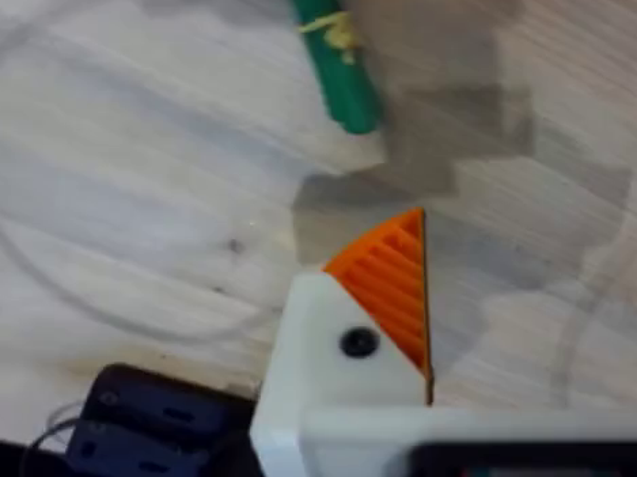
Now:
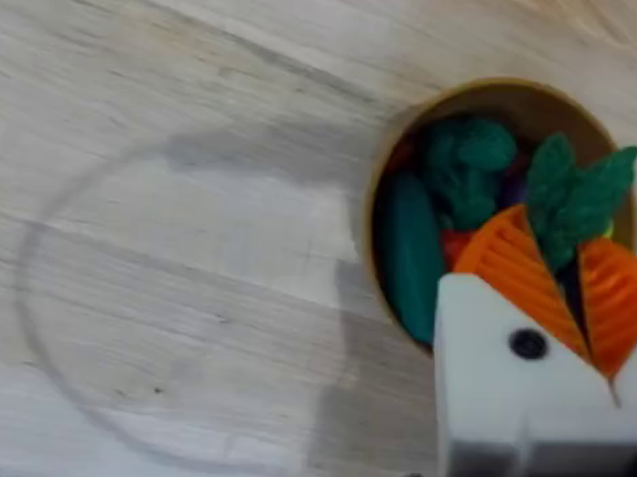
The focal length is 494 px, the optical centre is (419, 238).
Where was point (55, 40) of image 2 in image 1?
out of view
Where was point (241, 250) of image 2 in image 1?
out of view
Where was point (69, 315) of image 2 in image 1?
out of view
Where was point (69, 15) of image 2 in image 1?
out of view
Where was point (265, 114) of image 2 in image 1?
out of view
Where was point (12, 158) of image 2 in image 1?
out of view
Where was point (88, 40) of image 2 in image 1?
out of view
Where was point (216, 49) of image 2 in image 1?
out of view
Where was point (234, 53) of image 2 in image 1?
out of view
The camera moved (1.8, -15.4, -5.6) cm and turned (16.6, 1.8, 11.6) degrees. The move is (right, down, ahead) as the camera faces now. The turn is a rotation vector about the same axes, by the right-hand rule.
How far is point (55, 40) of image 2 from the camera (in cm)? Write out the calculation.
In image 1: out of view, so can't triangulate
Estimated depth ~ 28.3 cm
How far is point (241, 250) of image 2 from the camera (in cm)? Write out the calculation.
In image 1: out of view, so can't triangulate
Estimated depth ~ 30.0 cm
